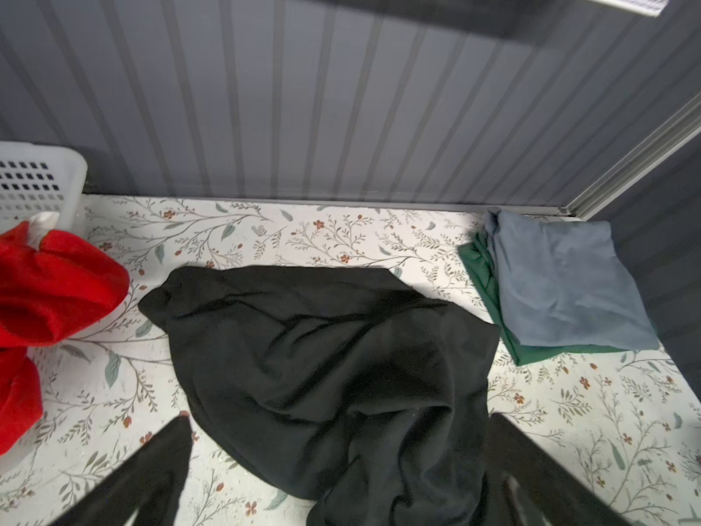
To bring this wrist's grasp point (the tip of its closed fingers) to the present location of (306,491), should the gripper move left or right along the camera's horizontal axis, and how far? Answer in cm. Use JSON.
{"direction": "left", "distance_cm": 4.2}

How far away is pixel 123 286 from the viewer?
308 mm

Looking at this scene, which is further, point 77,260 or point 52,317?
point 77,260

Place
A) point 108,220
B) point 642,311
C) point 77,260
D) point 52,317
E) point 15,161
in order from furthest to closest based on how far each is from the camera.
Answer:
point 642,311, point 108,220, point 15,161, point 77,260, point 52,317

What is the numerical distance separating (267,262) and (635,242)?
2.435 ft

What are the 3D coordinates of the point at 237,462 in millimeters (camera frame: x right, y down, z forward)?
(-124, 205, 318)

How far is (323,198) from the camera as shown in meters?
0.57

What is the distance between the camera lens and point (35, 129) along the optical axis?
366 mm

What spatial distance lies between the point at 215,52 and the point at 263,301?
293 millimetres

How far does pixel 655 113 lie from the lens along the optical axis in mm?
543

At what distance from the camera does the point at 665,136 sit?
57.4 cm

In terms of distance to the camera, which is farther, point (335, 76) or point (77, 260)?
point (335, 76)

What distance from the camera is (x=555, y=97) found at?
478mm

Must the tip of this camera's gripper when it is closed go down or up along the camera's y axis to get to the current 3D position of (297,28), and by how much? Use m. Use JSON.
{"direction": "up", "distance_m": 0.303}

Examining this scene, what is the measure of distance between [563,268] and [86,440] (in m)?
0.71

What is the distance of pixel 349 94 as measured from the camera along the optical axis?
16.17 inches

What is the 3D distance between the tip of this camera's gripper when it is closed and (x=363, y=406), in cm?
26.1

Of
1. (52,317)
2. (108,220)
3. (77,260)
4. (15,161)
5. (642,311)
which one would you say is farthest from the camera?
(642,311)

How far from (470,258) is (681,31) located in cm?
39.4

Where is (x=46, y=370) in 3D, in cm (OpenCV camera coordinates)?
(-34.3, 11.3, 31.6)

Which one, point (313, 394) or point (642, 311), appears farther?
point (642, 311)

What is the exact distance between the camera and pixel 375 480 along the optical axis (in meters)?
0.30

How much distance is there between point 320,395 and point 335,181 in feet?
1.12

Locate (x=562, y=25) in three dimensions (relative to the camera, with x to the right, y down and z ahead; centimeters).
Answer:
(27.0, -28.4, 39.1)

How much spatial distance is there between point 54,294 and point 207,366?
15.9cm

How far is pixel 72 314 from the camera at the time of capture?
0.25m

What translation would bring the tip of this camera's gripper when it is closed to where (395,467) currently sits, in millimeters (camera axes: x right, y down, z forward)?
(52, 150, 220)
